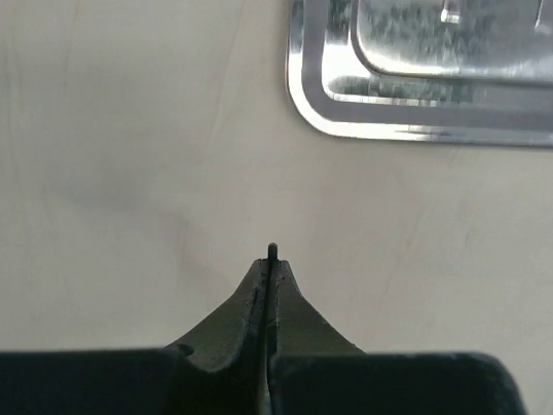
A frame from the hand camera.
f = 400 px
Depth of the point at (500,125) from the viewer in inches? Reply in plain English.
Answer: The z-distance from the camera to the point at (500,125) is 9.3 inches.
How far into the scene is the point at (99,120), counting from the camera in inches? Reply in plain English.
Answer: Measured from the camera, the point at (99,120) is 8.2 inches away.
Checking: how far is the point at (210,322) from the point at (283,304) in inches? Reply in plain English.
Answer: Straight-line distance, the point at (210,322) to the point at (283,304): 0.7 inches.
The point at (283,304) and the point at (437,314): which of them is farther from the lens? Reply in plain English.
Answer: Comparing the point at (283,304) with the point at (437,314), the object at greater depth is the point at (437,314).
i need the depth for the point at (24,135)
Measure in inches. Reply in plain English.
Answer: The depth of the point at (24,135) is 8.1 inches.
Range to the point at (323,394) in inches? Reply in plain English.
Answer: The point at (323,394) sits 1.2 inches from the camera.
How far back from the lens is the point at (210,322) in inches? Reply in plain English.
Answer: The point at (210,322) appears at a camera distance of 3.6 inches.
